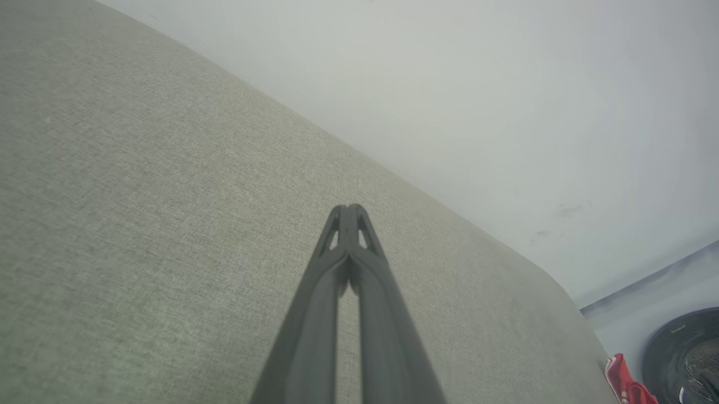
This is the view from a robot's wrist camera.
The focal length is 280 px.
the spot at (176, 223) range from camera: 18.3 centimetres
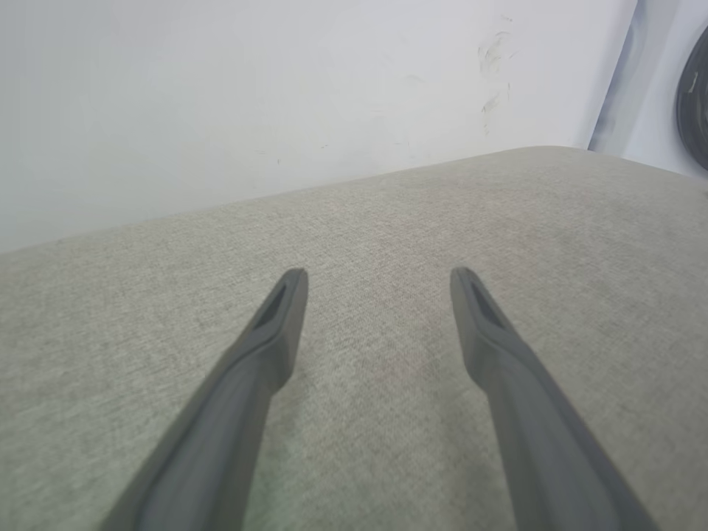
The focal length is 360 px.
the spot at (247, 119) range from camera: 44.6 centimetres
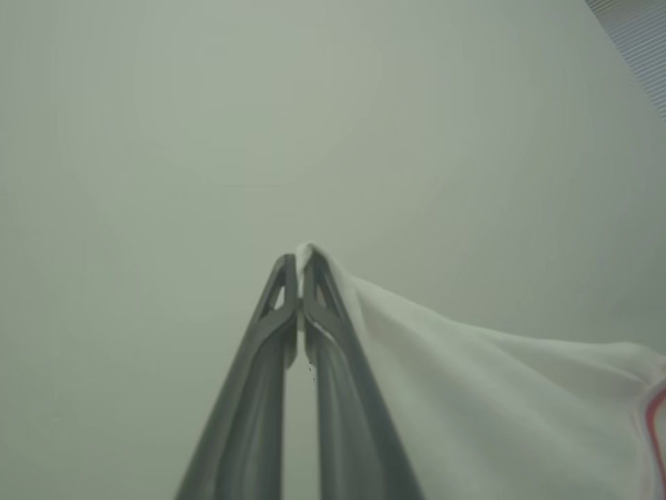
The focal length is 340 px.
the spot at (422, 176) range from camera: 49.1 centimetres
